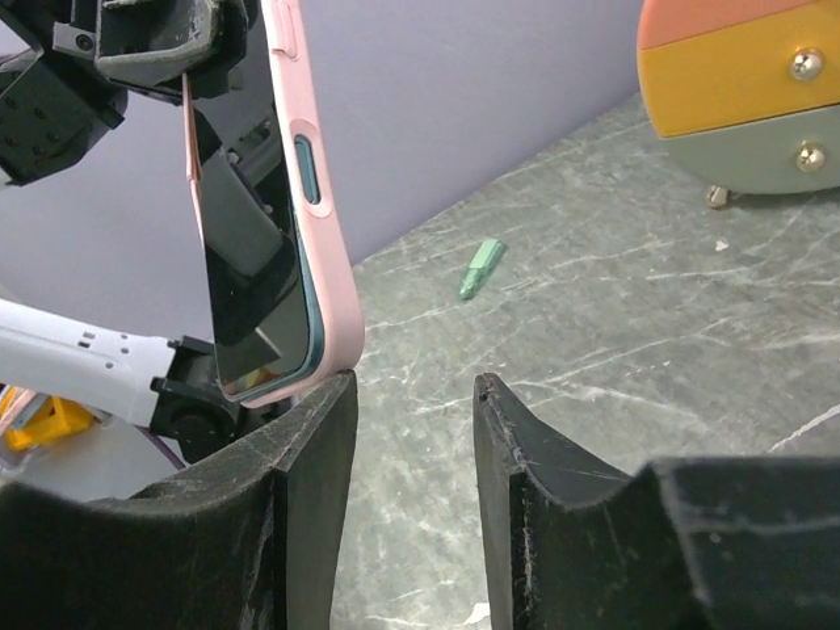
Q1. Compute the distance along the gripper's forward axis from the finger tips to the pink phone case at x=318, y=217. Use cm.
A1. 3

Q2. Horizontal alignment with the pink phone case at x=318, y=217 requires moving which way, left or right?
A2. left

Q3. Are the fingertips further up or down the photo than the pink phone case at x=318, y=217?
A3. down

